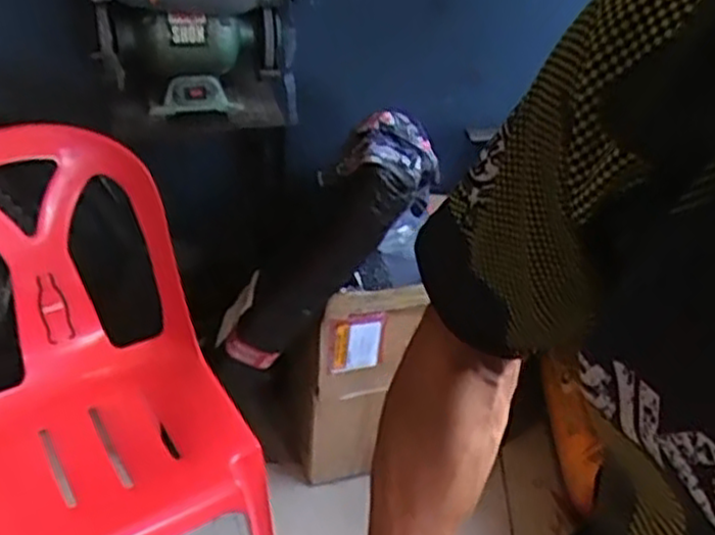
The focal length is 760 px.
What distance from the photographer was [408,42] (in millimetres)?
1362

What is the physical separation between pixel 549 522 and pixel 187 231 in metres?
0.875

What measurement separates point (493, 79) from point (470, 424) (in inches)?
40.19

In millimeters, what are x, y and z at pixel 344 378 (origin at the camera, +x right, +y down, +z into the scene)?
(-24, 204, 1397)

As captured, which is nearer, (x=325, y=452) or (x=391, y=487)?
(x=391, y=487)

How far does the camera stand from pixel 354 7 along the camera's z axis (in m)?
1.351

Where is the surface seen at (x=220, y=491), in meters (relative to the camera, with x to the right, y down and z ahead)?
(-0.195, 0.319, 1.078)

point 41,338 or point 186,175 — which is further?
point 186,175

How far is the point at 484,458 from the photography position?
512 mm

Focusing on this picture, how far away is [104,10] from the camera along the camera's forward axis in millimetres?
1252

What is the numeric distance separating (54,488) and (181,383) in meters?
0.255

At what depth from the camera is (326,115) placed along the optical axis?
137.5cm

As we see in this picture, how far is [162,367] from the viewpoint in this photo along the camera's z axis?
1.294 m

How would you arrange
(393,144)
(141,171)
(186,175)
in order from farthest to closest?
1. (186,175)
2. (141,171)
3. (393,144)

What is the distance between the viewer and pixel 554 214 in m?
0.348

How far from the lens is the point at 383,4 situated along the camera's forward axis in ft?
4.455

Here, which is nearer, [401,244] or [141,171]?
[141,171]

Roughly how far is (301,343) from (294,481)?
31.4cm

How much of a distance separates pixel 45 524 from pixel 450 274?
954mm

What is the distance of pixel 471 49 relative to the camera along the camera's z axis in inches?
54.02

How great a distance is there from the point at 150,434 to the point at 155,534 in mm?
249

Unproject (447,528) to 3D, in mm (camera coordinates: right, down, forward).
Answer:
(59, 170, 493)

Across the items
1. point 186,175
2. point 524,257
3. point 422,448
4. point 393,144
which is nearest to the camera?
point 524,257
